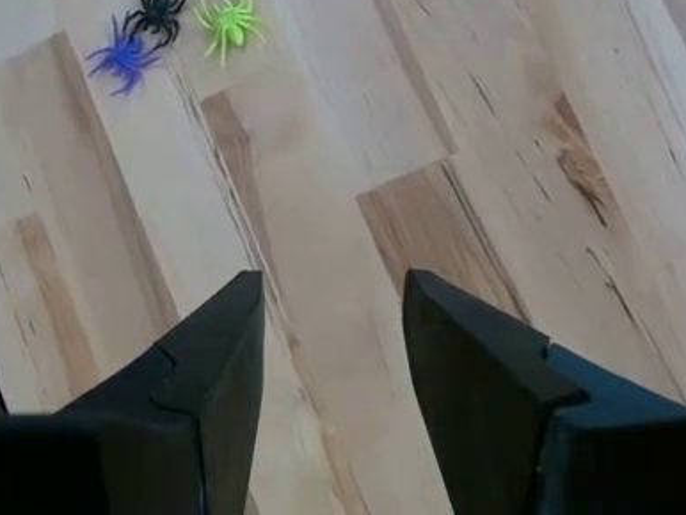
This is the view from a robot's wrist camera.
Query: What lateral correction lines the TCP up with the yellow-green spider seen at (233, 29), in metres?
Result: 0.033 metres left
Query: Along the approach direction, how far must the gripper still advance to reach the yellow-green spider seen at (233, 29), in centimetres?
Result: 15.5 centimetres
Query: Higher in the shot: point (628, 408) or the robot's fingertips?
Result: the robot's fingertips
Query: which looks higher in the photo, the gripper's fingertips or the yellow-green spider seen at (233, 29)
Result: the yellow-green spider seen at (233, 29)
